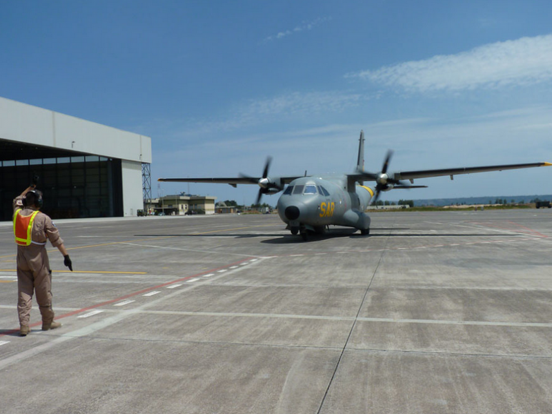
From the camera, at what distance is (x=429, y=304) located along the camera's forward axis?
7242 mm

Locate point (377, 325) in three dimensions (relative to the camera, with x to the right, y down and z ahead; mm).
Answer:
(1397, 1625, 6005)

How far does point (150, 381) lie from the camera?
415 cm

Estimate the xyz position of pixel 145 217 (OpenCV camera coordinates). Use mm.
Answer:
(-20982, 1726, 69995)

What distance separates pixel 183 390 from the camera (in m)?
3.94

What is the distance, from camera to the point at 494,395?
12.3ft

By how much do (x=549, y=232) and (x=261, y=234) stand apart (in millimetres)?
15623

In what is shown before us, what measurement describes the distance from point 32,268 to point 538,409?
232 inches

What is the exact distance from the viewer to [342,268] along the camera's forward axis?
11.7m

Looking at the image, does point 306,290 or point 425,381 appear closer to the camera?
point 425,381

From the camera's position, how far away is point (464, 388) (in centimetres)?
389

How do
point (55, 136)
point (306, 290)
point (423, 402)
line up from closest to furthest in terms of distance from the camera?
point (423, 402)
point (306, 290)
point (55, 136)

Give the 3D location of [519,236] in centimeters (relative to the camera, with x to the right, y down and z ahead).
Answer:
(1163, 140, 2090)

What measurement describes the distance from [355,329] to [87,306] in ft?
15.0

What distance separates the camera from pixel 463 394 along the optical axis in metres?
3.78

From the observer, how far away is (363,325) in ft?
19.7

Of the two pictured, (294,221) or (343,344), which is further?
(294,221)

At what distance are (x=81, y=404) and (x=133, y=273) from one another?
783 centimetres

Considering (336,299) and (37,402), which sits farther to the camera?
(336,299)

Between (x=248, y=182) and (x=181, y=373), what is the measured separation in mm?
23221

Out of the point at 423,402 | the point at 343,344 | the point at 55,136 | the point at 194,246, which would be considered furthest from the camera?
the point at 55,136

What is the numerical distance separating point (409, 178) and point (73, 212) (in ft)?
199

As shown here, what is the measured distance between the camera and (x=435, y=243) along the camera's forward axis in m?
17.9
